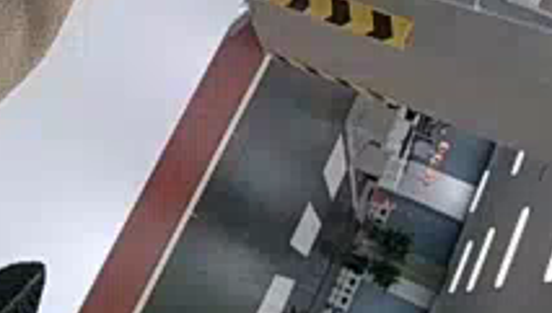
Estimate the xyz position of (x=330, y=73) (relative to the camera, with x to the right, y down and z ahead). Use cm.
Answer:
(28.9, -44.6, 299.3)

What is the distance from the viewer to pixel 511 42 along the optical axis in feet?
7.12

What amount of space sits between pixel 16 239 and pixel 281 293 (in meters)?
7.28

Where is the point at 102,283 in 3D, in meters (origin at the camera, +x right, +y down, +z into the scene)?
(-0.785, 0.570, 2.570)

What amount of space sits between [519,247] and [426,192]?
6.11 m

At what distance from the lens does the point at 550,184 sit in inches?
304.95

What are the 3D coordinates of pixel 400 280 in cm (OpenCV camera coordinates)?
(312.6, 311.0, 1446.8)

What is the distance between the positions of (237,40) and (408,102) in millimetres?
926

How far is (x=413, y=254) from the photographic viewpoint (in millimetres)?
14501

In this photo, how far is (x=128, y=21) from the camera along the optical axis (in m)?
0.47

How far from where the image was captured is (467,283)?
10927 millimetres

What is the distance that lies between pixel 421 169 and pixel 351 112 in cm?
774.2

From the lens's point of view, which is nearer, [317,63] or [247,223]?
[317,63]

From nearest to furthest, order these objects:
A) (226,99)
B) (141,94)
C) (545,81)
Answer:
(141,94), (545,81), (226,99)

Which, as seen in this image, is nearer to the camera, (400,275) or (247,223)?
(247,223)

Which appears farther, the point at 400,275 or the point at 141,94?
the point at 400,275

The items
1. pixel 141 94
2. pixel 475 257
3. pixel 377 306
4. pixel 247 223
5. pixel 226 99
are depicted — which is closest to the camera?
pixel 141 94

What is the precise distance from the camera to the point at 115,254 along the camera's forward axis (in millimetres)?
2559

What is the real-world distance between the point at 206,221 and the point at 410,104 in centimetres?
149.7

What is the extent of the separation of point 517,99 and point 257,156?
2.08 m

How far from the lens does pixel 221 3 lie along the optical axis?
598mm

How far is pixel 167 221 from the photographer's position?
2.96 meters

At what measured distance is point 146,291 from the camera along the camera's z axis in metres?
3.10
